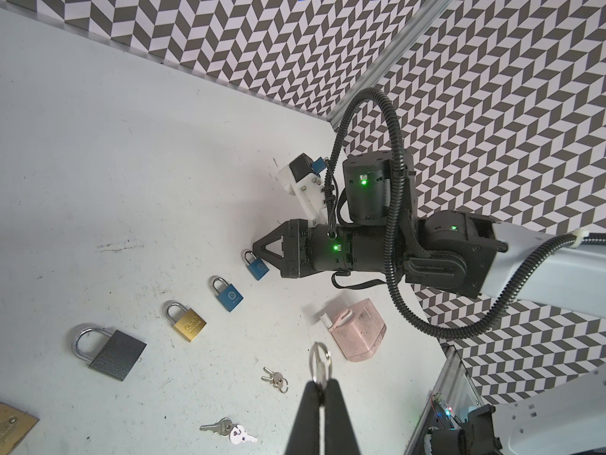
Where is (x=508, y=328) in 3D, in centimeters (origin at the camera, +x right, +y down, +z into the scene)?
(51.5, 23.4, 59.1)

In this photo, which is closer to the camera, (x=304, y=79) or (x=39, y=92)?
(x=39, y=92)

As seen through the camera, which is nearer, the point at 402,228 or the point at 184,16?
the point at 402,228

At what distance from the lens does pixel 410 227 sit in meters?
0.237

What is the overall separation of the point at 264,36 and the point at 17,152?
0.422 meters

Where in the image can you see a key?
[321,374]

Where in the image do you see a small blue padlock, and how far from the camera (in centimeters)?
[257, 268], 35.9 centimeters

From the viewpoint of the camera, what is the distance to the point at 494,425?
347mm

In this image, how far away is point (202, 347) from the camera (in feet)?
0.900

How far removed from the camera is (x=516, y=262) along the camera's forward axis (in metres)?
0.208

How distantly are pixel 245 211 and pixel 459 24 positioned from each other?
63.4 cm

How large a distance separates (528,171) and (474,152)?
11.4cm

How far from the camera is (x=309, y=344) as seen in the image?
1.201 ft

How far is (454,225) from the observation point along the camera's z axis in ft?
0.795

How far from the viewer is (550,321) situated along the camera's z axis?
1.761 ft

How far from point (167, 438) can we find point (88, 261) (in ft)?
0.557

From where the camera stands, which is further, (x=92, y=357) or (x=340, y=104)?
(x=340, y=104)

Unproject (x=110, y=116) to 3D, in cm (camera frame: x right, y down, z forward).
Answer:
(-23.4, -12.5, 33.7)

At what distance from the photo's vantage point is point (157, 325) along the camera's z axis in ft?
0.848
